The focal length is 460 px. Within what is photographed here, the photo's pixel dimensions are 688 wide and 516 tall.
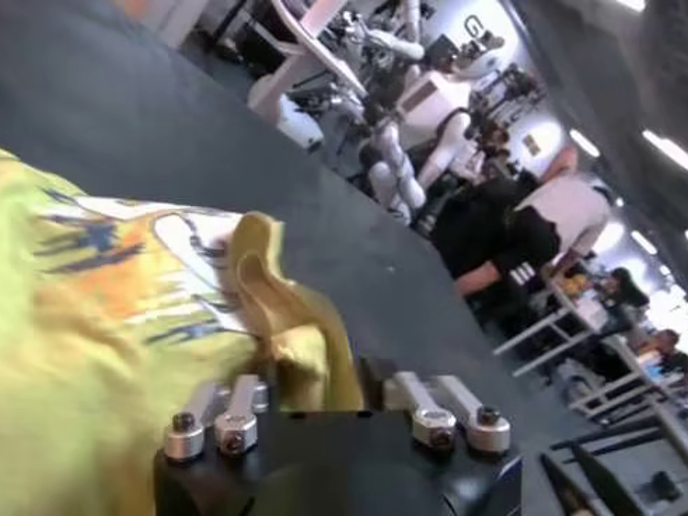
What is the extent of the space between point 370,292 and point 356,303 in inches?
1.87

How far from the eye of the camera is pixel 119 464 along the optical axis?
0.180 m

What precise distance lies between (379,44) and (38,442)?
2800mm

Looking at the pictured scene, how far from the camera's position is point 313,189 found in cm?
55.7

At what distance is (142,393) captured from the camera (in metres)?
0.211

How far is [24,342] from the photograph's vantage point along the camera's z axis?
179mm

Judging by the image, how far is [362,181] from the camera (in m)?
2.283

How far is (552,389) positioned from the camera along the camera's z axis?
4007 millimetres

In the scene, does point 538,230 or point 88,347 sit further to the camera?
point 538,230

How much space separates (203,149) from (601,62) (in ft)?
23.569

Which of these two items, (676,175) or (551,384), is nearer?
(551,384)

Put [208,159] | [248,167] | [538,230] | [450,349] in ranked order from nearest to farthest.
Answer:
1. [208,159]
2. [248,167]
3. [450,349]
4. [538,230]

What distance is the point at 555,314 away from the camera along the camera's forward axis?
3.204 m

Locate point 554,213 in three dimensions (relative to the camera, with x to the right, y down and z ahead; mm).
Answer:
(1211, -255, 2776)

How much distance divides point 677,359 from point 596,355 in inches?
25.61

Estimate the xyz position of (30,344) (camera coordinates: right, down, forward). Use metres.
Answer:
(-0.131, 0.036, 0.180)

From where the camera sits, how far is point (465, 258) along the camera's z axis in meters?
3.180
